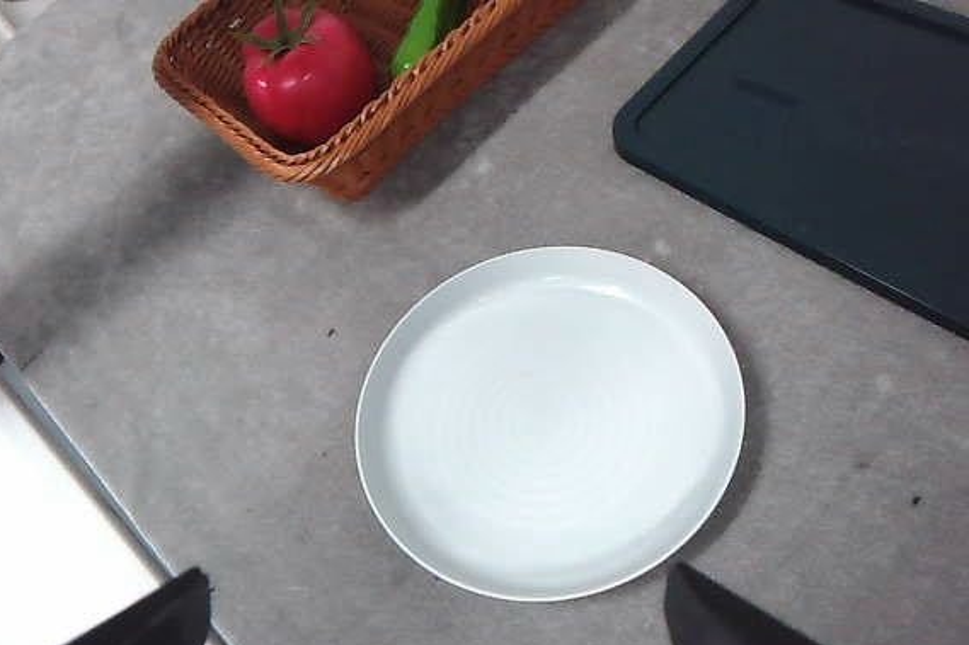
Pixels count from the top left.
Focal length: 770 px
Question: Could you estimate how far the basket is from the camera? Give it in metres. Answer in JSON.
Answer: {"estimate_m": 0.523}

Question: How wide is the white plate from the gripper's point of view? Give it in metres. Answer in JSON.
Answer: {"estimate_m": 0.184}

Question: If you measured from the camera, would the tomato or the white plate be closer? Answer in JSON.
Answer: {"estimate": "white plate"}

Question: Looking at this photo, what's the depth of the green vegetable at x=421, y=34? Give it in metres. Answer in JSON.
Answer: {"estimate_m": 0.469}

